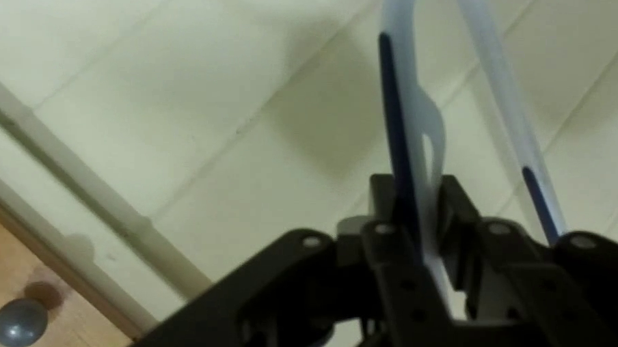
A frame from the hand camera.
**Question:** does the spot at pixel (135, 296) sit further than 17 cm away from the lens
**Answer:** yes

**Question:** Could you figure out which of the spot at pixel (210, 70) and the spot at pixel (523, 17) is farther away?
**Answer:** The spot at pixel (523, 17), I'd say.

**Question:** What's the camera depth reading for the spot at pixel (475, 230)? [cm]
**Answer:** Somewhere near 12.7 cm.

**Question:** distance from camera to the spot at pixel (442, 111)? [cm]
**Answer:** Close to 34.9 cm.

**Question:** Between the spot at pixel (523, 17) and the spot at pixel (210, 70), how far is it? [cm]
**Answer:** roughly 24.3 cm

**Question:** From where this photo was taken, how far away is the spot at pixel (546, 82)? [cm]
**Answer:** Maybe 37.9 cm.

